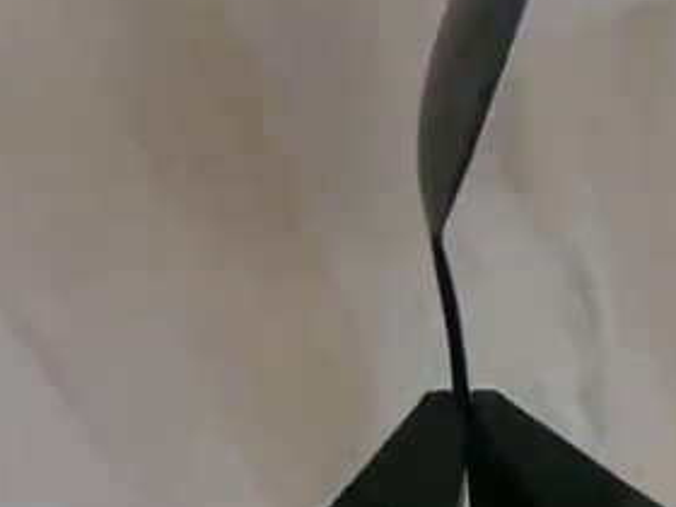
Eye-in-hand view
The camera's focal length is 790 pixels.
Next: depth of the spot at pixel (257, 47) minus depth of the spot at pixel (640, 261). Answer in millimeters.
-20 mm.

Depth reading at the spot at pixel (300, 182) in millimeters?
135 mm.

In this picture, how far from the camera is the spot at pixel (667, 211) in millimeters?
144 mm.

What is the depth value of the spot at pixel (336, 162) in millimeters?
134 mm.

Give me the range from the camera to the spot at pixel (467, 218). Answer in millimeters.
140 mm.

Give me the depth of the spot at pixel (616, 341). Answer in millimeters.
153 mm.

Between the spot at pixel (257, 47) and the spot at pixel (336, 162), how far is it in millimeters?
23 mm.

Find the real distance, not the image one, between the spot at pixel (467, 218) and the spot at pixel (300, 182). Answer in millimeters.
31 mm.

